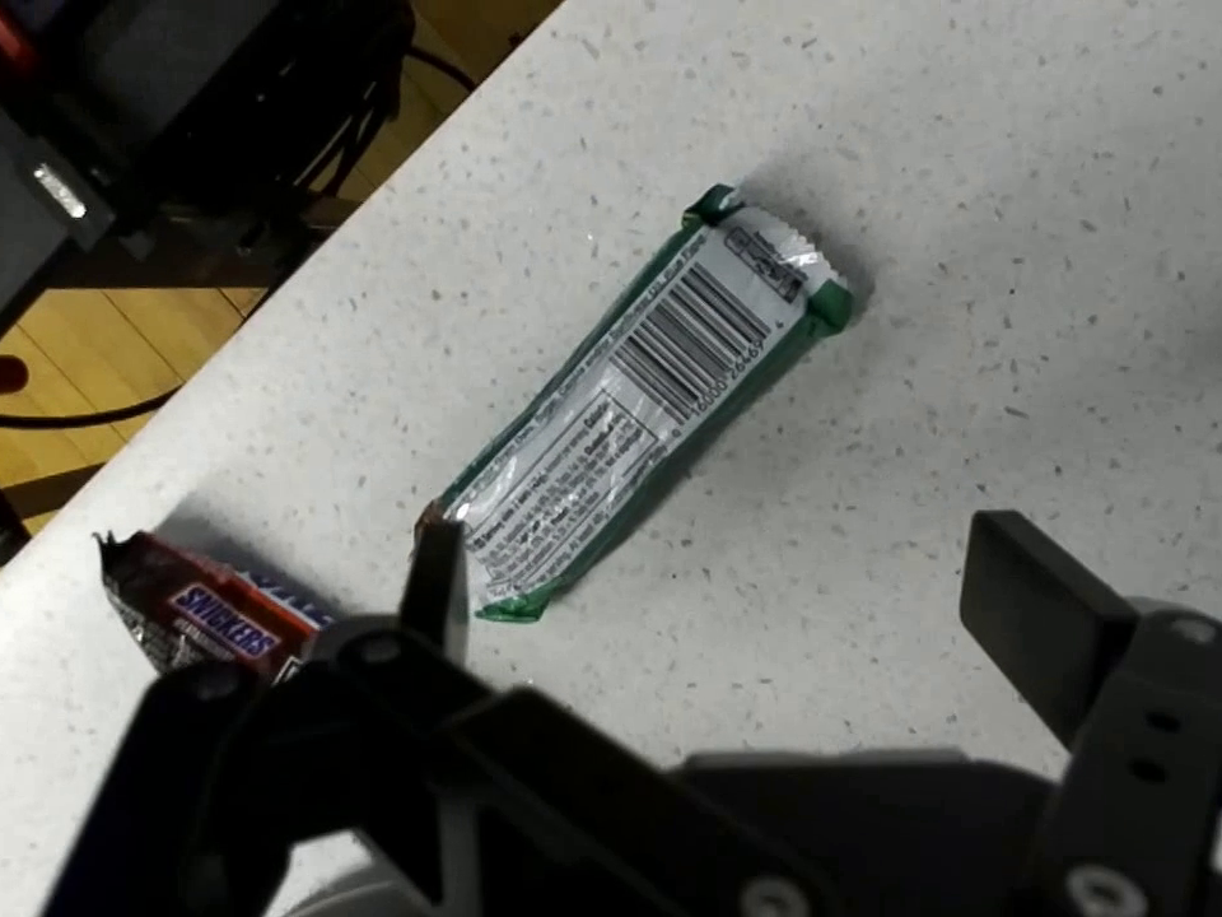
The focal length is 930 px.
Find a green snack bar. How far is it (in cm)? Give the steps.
Location: (733, 301)
Opposite edges: (573, 354), (680, 467)
Size in the image = sqrt((680 - 573)^2 + (467 - 354)^2) = 156 px
True size ≈ 4.0 cm
Distance = focal length * true size / size in the image = 930 * 4.0 / 156 = 23.8 cm
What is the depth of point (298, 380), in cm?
26.5
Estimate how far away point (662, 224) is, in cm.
24.6
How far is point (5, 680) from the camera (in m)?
0.29
